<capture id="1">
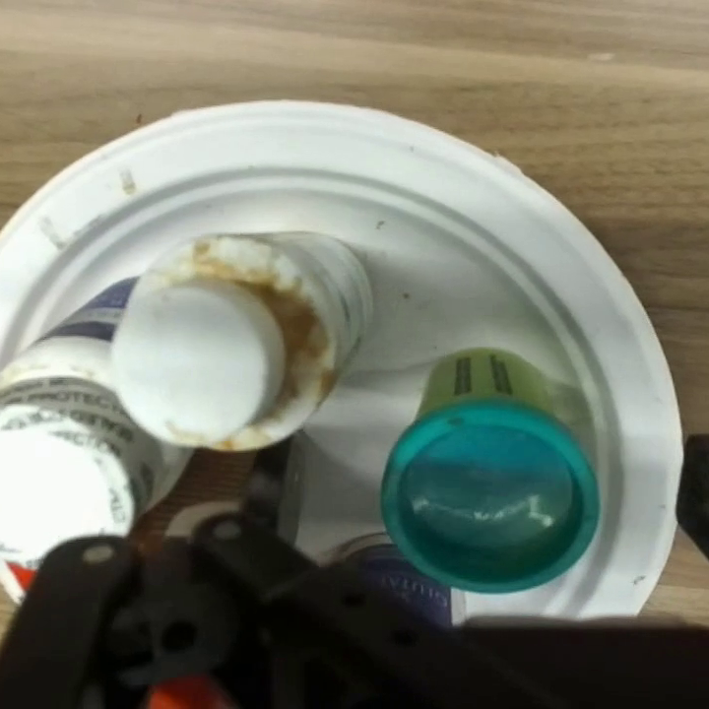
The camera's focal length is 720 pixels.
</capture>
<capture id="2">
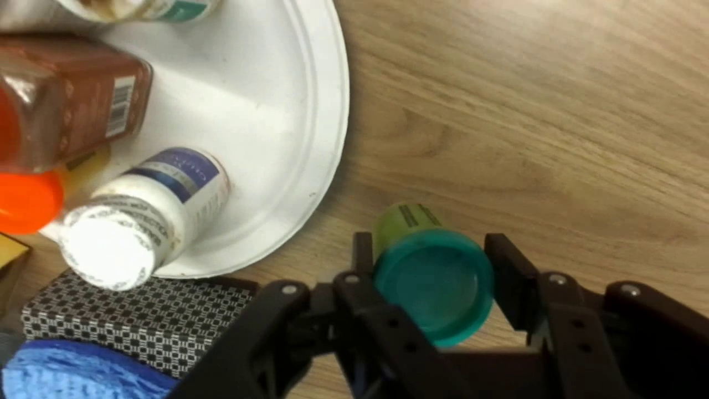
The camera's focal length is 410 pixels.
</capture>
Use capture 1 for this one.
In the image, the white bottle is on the left.
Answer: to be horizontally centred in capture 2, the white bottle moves right.
